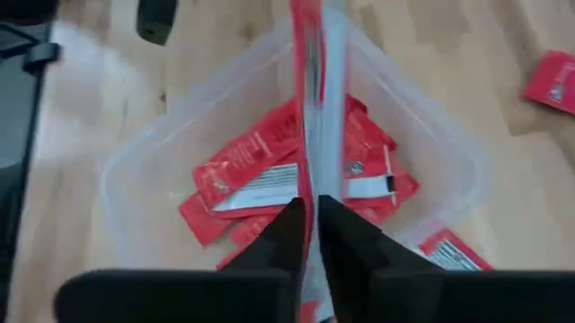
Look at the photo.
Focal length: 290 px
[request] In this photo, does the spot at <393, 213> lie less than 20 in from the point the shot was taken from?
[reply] yes
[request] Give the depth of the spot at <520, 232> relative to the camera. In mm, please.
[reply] Depth: 206 mm.
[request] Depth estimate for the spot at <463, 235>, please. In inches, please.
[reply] That's 8.5 in.
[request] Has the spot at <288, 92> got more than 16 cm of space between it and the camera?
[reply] yes
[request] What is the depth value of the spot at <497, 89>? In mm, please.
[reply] Roughly 236 mm from the viewpoint.
